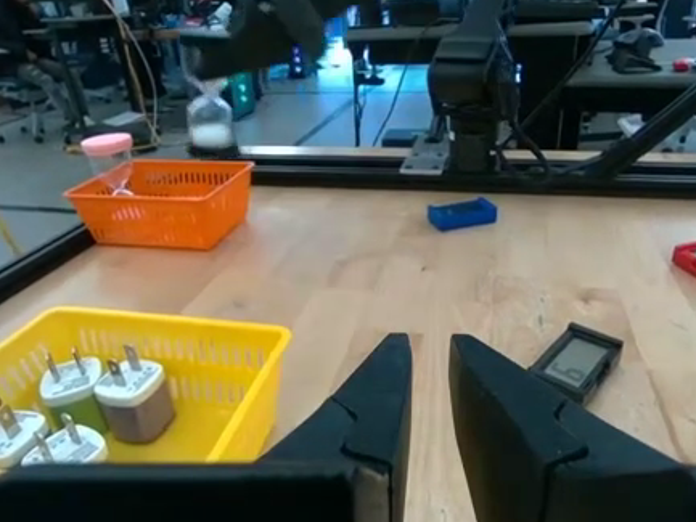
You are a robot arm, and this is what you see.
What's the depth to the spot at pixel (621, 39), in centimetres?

101.1

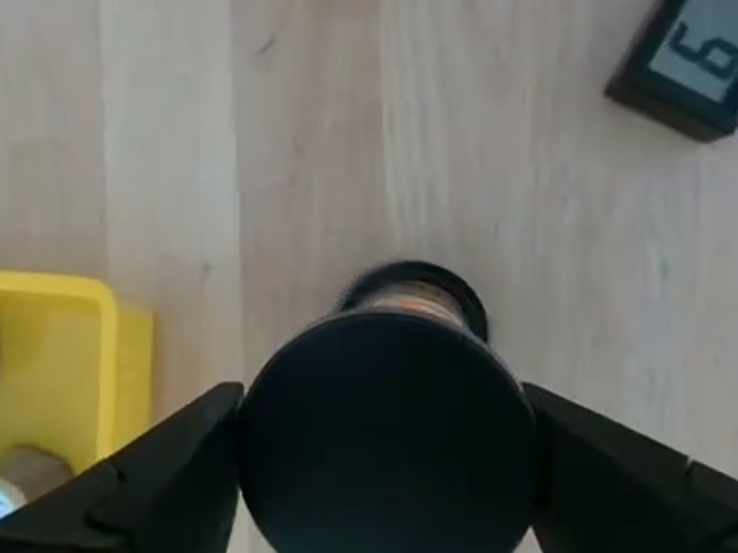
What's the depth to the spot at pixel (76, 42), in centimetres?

19.8

